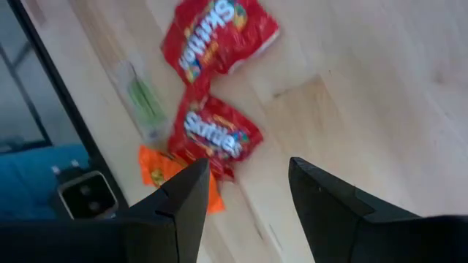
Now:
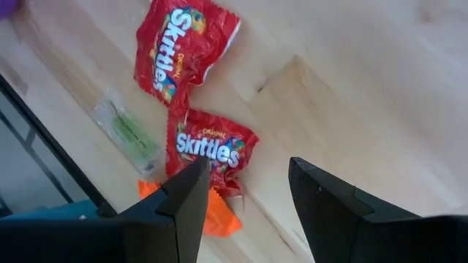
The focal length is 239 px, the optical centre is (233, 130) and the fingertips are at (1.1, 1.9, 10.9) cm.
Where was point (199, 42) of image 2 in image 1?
[236, 36]
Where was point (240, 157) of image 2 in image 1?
[242, 150]
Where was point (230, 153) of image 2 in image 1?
[234, 144]
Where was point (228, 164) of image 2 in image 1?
[230, 154]
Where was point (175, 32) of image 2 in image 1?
[216, 20]
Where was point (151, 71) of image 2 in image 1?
[181, 48]
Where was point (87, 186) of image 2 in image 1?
[83, 131]
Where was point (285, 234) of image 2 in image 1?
[260, 224]
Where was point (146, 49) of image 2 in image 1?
[182, 25]
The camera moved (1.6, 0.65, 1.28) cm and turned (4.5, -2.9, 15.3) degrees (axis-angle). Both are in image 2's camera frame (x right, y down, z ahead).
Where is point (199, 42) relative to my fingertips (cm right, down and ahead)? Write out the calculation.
In image 1: (236, 36)
Lens distortion: small
Without the rotation = (236, 36) rotated by (-4.5, 2.9, -15.3) degrees = (226, 58)
Shift in x = 226 - 199 = 27 px
Pixels from centre = 226 - 233 = -7 px
Depth = (focal length * move right - pixels from centre * move ahead) / shift = (239 * 1.6 - (-7) * 1.28) / 27 = (382.4 - (-8.96)) / 27 = 391.36 / 27 = 14.5 cm
Right of the camera = (x - centre x) * depth / focal length = (199 - 233) * 14.5 / 239 = -2.1 cm
Down from the camera = (y - centre y) * depth / focal length = (42 - 130) * 14.5 / 239 = -5.3 cm
From the fingertips = (right, down, depth) - fingertips = (-2.1, -5.3, 14.5) - (1.1, 1.9, 10.9) = (-3.2, -7.2, 3.6) cm
Between the fingers? no
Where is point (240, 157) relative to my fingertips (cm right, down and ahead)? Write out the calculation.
In image 1: (242, 150)
Lens distortion: small
Without the rotation = (242, 150) rotated by (-4.5, 2.9, -15.3) degrees = (262, 164)
Shift in x = 262 - 240 = 22 px
Pixels from centre = 262 - 233 = 29 px
Depth = (focal length * move right - pixels from centre * move ahead) / shift = (239 * 1.6 - 29 * 1.28) / 22 = (382.4 - 37.12) / 22 = 345.28 / 22 = 15.7 cm
Right of the camera = (x - centre x) * depth / focal length = (240 - 233) * 15.7 / 239 = 0.5 cm
Down from the camera = (y - centre y) * depth / focal length = (157 - 130) * 15.7 / 239 = 1.8 cm
From the fingertips = (right, down, depth) - fingertips = (0.5, 1.8, 15.7) - (1.1, 1.9, 10.9) = (-0.6, -0.1, 4.8) cm
Between the fingers? no
